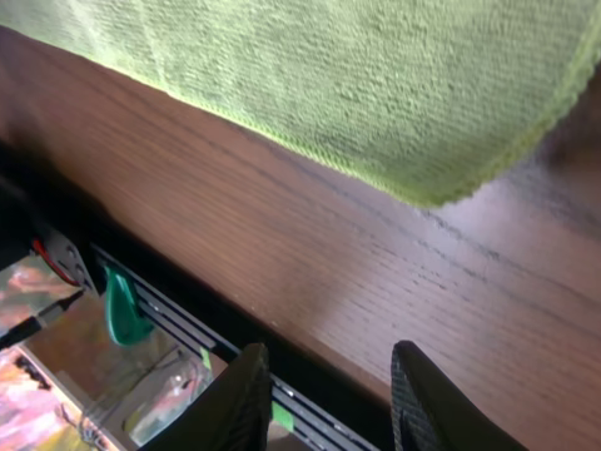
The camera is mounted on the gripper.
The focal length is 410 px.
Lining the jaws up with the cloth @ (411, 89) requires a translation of 24 mm right and 58 mm up.
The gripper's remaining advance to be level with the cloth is 46 mm.
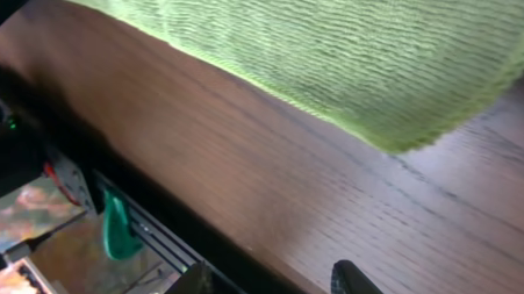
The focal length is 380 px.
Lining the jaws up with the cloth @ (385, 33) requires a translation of 36 mm right and 56 mm up.
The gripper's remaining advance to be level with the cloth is 50 mm.
